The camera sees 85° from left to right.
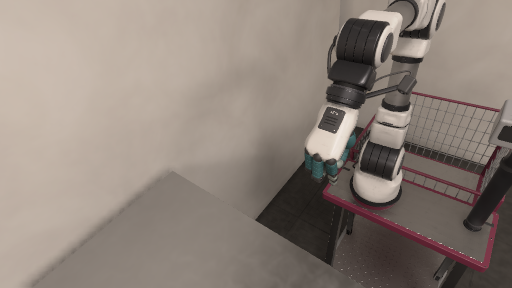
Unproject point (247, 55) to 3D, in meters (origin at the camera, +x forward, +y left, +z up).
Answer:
(1.370, 0.042, 0.433)

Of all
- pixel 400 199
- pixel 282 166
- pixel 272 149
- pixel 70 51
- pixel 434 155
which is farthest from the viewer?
pixel 434 155

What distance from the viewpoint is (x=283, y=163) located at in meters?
2.084

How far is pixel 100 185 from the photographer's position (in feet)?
3.227

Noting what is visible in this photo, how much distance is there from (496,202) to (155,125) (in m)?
1.122

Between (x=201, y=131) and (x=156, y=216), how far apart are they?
0.435 metres

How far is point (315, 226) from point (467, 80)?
138.5cm

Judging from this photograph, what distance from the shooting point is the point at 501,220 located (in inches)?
69.43

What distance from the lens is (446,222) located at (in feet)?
2.986

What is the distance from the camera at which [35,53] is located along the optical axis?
721 mm

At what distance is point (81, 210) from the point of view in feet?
3.145

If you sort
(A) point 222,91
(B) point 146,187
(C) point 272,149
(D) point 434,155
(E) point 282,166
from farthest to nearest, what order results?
1. (D) point 434,155
2. (E) point 282,166
3. (C) point 272,149
4. (A) point 222,91
5. (B) point 146,187

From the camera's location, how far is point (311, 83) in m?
2.015

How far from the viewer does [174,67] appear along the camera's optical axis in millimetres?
1064

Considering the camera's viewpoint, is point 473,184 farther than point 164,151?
Yes

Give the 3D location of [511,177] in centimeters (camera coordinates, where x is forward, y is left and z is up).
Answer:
(70.8, -64.6, -8.5)

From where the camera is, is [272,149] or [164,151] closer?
[164,151]

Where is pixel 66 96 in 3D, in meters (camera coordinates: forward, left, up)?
(0.809, 0.547, 0.137)

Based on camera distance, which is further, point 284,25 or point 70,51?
point 284,25

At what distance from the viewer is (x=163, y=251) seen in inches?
35.85

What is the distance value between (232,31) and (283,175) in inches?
47.90

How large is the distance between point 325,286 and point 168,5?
3.323ft

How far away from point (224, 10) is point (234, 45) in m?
0.158
